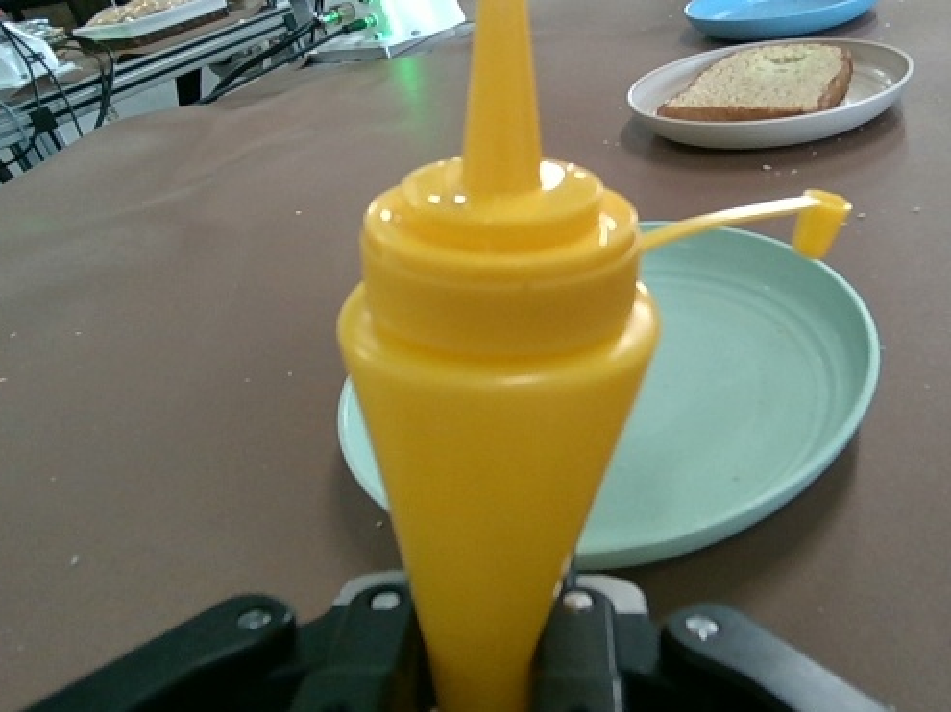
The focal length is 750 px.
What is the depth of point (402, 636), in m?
0.109
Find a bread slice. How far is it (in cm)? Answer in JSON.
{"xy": [779, 79], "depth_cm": 54.0}
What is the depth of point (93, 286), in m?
0.490
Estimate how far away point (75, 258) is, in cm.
54.1
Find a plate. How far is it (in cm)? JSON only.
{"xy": [757, 390], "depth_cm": 27.1}
